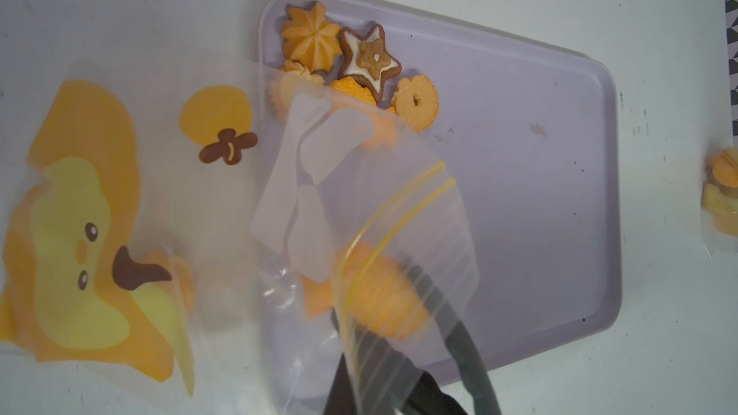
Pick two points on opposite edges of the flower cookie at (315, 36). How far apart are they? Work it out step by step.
Real span ≈ 3.7 cm
Edges: (283, 38), (337, 36)
Span in pixels = sqrt((337 - 283)^2 + (38 - 36)^2) = 54 px
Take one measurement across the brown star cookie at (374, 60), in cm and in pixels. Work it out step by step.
Real span ≈ 5.1 cm
Edges: (339, 39), (397, 74)
Span in pixels = sqrt((397 - 339)^2 + (74 - 39)^2) = 68 px
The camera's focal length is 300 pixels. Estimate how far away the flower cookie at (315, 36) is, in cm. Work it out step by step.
Distance from the camera = focal length * real span / span in pixels = 300 * 3.7 / 54 = 20.6 cm
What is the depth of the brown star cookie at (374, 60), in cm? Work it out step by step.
Distance from the camera = focal length * real span / span in pixels = 300 * 5.1 / 68 = 22.5 cm
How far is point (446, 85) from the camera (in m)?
0.267
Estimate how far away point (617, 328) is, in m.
0.356
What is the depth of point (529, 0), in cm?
31.6
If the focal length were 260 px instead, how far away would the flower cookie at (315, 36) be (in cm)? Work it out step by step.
Distance from the camera = focal length * real span / span in pixels = 260 * 3.7 / 54 = 17.8 cm
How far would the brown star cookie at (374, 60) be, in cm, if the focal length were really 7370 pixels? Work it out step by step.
Distance from the camera = focal length * real span / span in pixels = 7370 * 5.1 / 68 = 552.8 cm
